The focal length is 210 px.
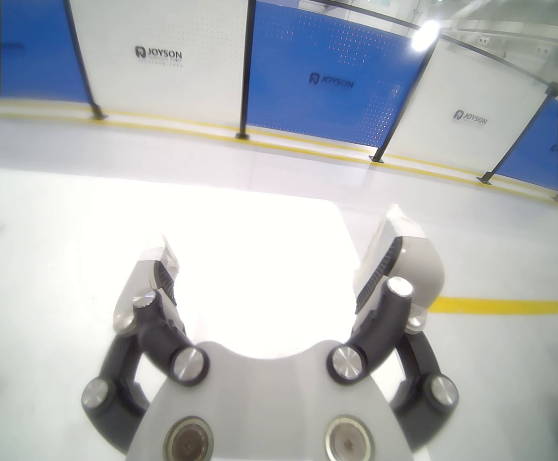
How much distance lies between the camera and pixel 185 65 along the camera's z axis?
0.982m

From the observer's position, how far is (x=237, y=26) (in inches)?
34.23

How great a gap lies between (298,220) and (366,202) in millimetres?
763

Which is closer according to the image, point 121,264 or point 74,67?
point 121,264

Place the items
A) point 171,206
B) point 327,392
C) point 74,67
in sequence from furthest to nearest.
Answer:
point 74,67 → point 171,206 → point 327,392

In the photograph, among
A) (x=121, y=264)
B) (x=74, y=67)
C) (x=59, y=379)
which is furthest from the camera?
(x=74, y=67)

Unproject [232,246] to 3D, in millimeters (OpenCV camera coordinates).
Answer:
(-74, 42, 350)

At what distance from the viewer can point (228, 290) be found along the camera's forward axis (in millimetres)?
294

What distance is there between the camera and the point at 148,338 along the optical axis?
0.224ft

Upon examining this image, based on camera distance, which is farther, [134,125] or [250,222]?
[134,125]

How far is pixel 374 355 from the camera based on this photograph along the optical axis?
63 mm

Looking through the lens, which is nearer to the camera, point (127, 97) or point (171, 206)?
point (171, 206)

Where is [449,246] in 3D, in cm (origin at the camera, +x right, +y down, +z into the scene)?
(79.3, 11.6, 92.7)

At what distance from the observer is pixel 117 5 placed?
2.633 ft

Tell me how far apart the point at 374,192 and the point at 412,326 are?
3.863 ft

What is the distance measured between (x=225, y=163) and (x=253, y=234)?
0.805 meters

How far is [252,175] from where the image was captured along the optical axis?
1049 millimetres

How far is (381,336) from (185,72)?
4.309 feet

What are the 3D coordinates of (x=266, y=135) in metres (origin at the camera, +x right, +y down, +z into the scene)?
(-0.063, -0.536, 1.306)

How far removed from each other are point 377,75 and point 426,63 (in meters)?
0.231

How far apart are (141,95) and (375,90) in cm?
122.8

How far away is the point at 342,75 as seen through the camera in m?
0.963

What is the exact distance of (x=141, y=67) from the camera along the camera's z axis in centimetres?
98.3
